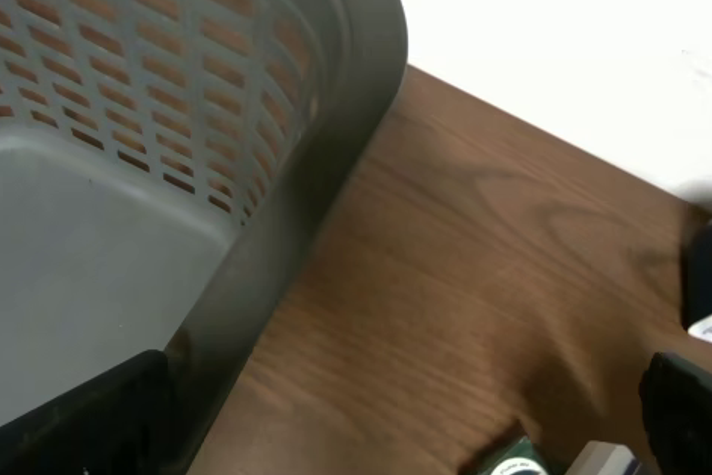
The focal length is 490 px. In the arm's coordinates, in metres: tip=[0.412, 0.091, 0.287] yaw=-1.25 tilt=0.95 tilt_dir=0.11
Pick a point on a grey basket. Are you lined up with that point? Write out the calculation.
Grey basket: pixel (136, 62)
Spot straight below the gripper: (280, 432)
Offset right in the image ≈ -0.107 m
Offset up in the image ≈ 0.167 m
Image right, in the arm's axes = (cos(yaw), sin(yaw)) = (cos(-1.25), sin(-1.25)) = (0.315, -0.949)
Image up, in the arm's axes = (-sin(yaw), cos(yaw)) = (0.949, 0.315)
Move = offset right · image right + offset up · image up = -0.107 · (0.315, -0.949) + 0.167 · (0.949, 0.315) = (0.125, 0.154) m
New position = tip + move = (0.412, 0.091) + (0.125, 0.154) = (0.537, 0.245) m
Distance to move = √(0.125² + 0.154²) = 0.198 m
Lined up (within 0.02 m)? 0.198 ≥ 0.02, so no
